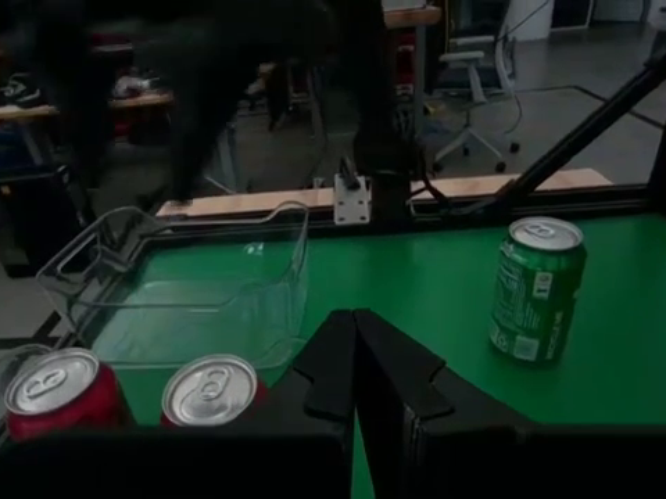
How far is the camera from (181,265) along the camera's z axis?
62.3cm

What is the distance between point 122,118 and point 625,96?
2.82 m

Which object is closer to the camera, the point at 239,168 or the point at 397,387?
the point at 397,387

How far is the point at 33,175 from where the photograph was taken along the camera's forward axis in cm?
210.3

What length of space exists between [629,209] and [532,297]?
0.36 metres

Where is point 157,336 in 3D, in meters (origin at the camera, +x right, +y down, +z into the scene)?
(-0.199, 0.098, 0.495)

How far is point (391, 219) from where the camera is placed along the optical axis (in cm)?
66.2

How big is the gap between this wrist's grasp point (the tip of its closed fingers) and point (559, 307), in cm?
34.1

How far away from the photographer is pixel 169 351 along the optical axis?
0.47 meters

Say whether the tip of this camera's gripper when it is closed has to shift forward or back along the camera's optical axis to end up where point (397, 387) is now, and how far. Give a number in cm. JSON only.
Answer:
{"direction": "back", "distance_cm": 4.1}

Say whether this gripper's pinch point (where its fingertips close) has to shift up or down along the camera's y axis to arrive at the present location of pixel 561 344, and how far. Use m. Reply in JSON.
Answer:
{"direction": "down", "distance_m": 0.067}

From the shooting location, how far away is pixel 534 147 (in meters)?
3.35

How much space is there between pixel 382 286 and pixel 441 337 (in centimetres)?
10.9

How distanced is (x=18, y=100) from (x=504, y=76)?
113.21 inches

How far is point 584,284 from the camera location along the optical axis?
522 mm

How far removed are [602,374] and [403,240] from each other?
0.30 meters

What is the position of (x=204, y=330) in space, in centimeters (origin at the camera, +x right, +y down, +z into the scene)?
(-14.6, 9.2, 50.0)

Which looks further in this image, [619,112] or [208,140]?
[619,112]

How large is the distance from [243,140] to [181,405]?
12.326 ft

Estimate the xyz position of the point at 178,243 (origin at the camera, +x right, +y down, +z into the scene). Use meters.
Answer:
(-0.236, -0.009, 0.668)

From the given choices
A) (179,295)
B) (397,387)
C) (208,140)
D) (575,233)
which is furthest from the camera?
(179,295)

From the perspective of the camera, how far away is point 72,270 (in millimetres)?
482

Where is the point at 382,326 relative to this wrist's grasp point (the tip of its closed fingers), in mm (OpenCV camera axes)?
(6, -4, -16)

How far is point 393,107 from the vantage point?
1.778 ft

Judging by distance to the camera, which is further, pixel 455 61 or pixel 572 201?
pixel 455 61

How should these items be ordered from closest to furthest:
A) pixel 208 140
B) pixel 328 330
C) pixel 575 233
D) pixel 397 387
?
pixel 397 387 < pixel 328 330 < pixel 208 140 < pixel 575 233

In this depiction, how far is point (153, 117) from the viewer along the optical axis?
2660mm
